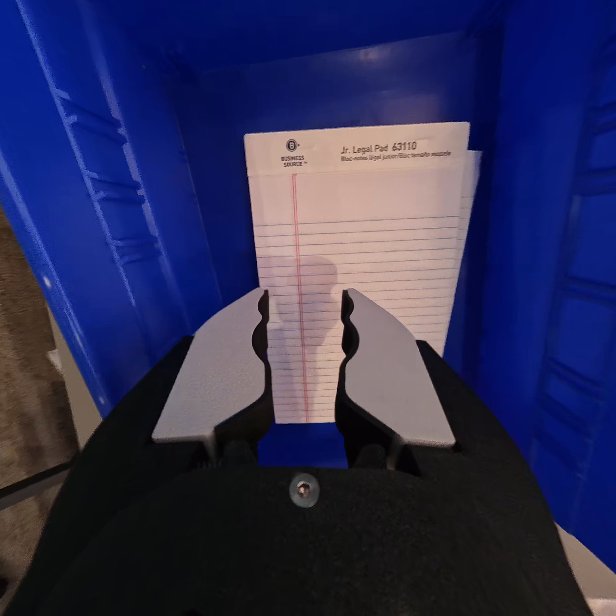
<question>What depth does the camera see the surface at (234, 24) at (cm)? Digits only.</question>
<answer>11.5</answer>
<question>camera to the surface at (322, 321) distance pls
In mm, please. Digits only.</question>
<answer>185</answer>
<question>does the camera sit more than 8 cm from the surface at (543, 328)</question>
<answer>yes</answer>
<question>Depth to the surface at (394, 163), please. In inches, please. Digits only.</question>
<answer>6.1</answer>
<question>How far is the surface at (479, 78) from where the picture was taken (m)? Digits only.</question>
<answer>0.144</answer>
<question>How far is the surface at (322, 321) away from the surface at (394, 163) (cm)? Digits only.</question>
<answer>10.9</answer>
